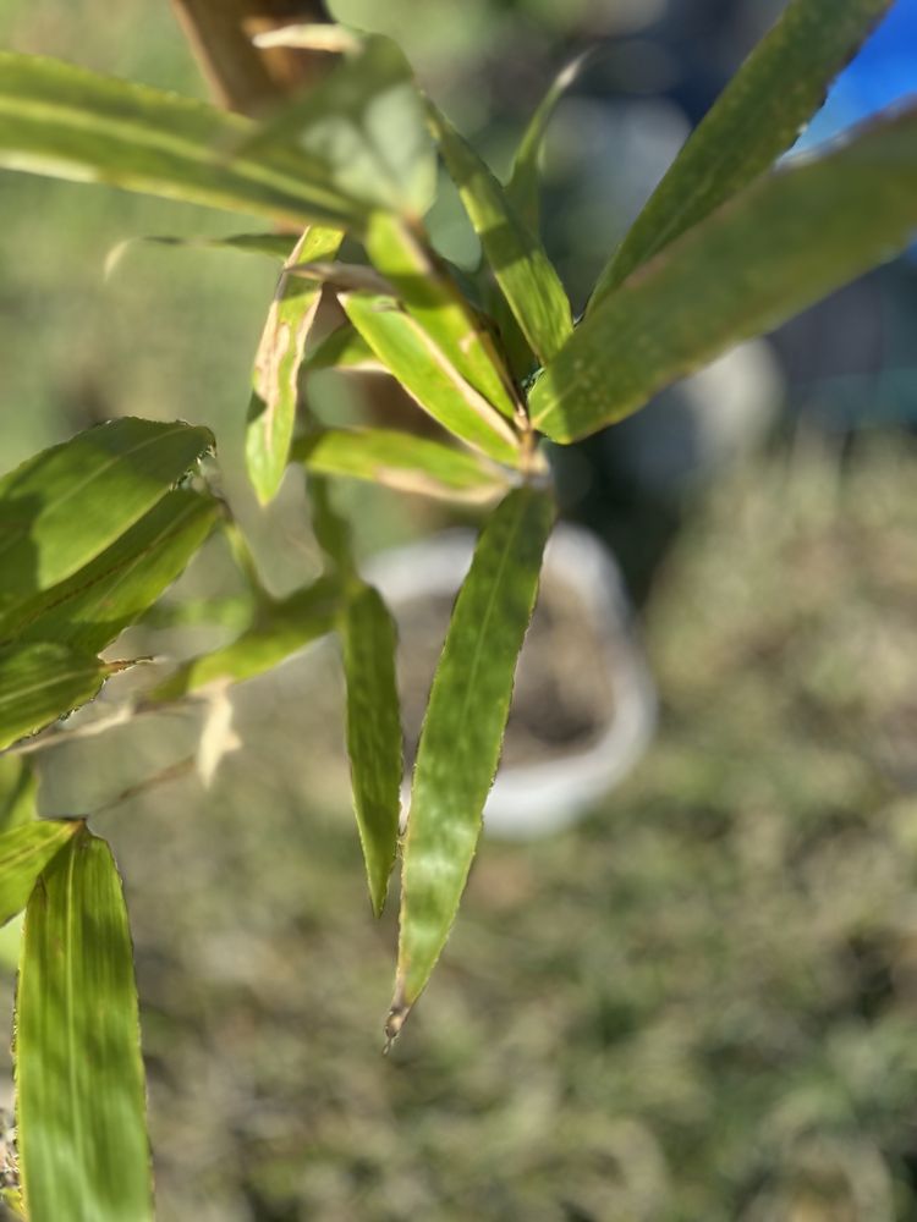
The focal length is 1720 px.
The true width of the yellowing leaf at pixel (283, 364) is 1.1cm.
The breadth of the sunlit leaf at pixel (466, 732) is about 1.8cm.
The span of the sunlit leaf at pixel (466, 732) along its longest direction is 13.3cm.
